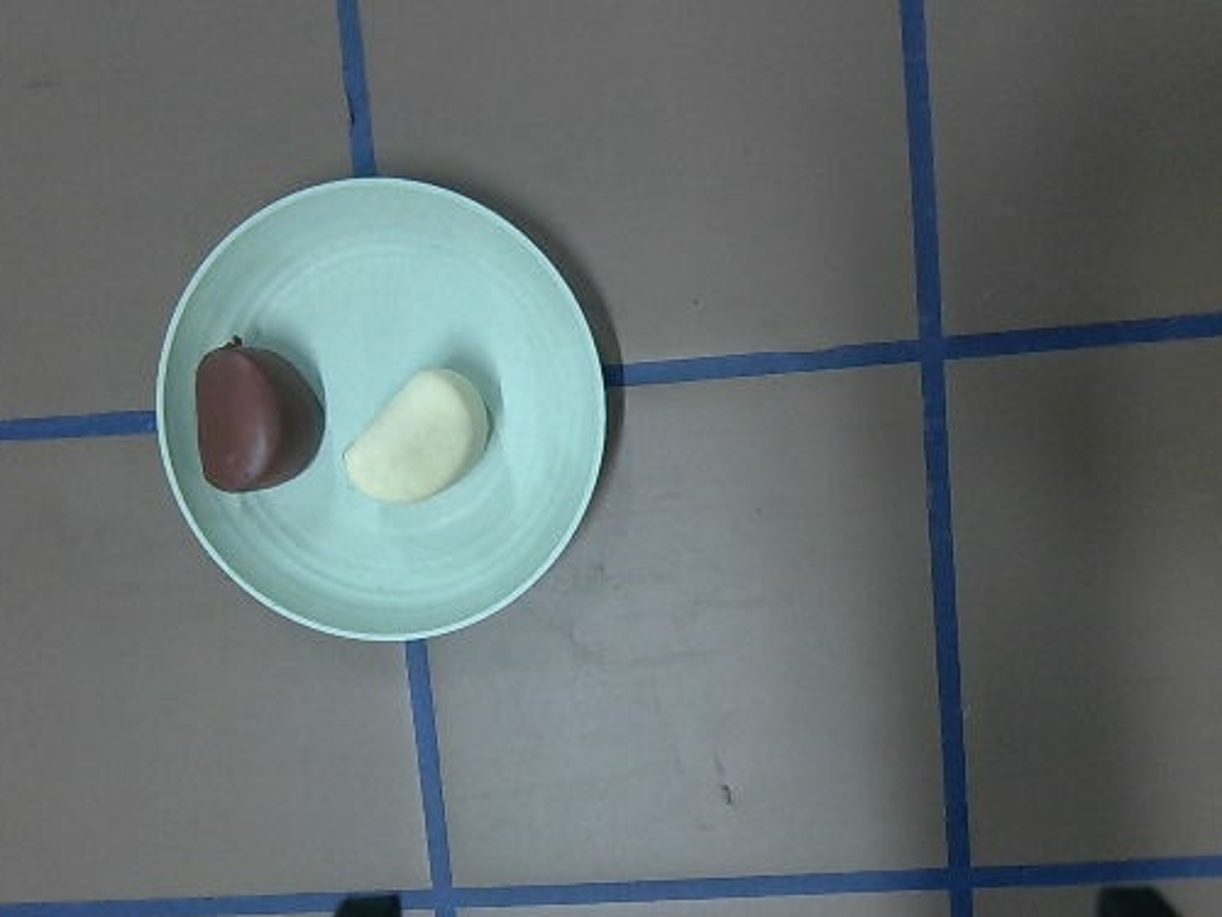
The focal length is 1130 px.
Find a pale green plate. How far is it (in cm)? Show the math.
Location: (372, 282)
Opposite edges: (361, 179), (400, 637)
Size in the image = √((400 - 361)² + (637 - 179)²) = 460 px
Physical size ≈ 20.0 cm
Depth = focal length × physical size / size in the image = 1130 × 20.0 / 460 = 49.1 cm
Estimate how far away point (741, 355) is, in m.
0.50
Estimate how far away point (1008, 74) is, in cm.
47.5
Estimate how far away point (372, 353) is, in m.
0.51
